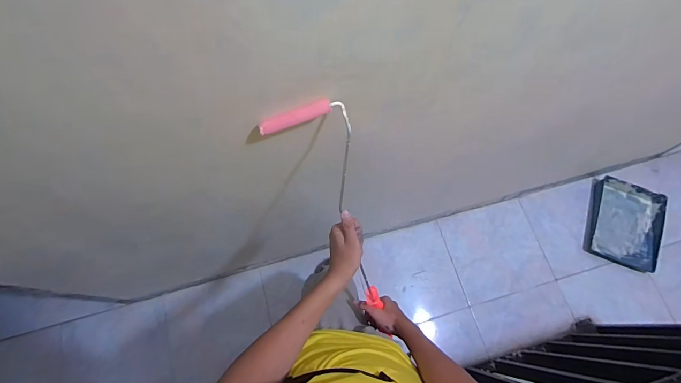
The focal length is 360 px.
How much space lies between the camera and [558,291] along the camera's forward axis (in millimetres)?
1554

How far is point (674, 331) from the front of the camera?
1.161 m

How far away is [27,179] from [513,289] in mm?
1647

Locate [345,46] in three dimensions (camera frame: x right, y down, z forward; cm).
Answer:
(0.6, -18.0, 44.9)

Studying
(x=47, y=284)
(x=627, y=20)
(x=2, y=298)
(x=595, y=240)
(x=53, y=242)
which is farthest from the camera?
(x=595, y=240)

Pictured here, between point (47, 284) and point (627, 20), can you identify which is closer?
point (627, 20)

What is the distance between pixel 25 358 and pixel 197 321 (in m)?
0.680

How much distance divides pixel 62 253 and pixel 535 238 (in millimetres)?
1713

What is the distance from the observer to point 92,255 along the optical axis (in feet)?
3.104

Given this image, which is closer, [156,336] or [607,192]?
[156,336]

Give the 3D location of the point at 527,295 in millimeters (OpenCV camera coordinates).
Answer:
(795, 444, 1544)

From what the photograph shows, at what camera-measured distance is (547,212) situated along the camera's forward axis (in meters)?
1.659

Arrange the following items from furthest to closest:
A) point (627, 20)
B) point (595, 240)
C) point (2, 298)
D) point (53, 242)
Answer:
1. point (595, 240)
2. point (2, 298)
3. point (53, 242)
4. point (627, 20)

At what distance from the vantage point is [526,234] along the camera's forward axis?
162.0 centimetres

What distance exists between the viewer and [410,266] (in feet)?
5.103

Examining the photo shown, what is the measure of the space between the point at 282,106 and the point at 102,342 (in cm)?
139.1

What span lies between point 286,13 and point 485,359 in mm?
1478

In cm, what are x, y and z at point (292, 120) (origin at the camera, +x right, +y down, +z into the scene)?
(-7.4, -10.8, 55.0)

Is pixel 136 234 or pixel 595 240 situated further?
pixel 595 240

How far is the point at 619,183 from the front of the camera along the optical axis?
165.5 centimetres

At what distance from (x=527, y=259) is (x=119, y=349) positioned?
5.648ft

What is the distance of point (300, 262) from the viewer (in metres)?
1.473

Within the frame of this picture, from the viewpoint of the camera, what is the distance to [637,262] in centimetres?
159.7
